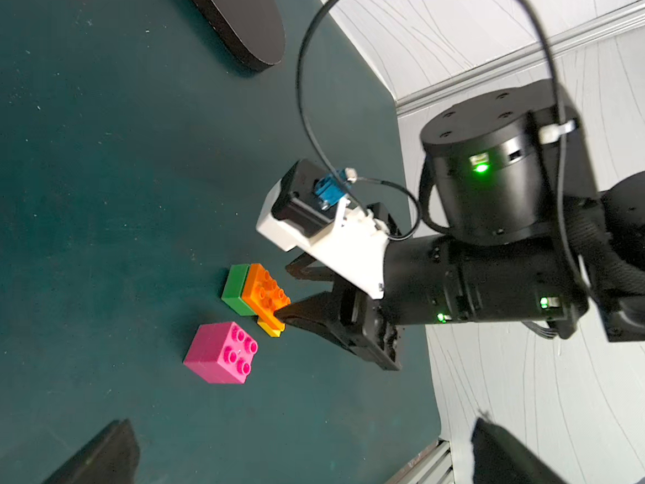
Relative to my fingertips, how far to the side is the yellow brick at (271, 327)? In inches, please. Digits only. Positive means left. Answer: 1.3
How far should the end effector advance along its axis to be level with the yellow brick at (271, 327)? In inches, please. Digits only. Answer: 8.0
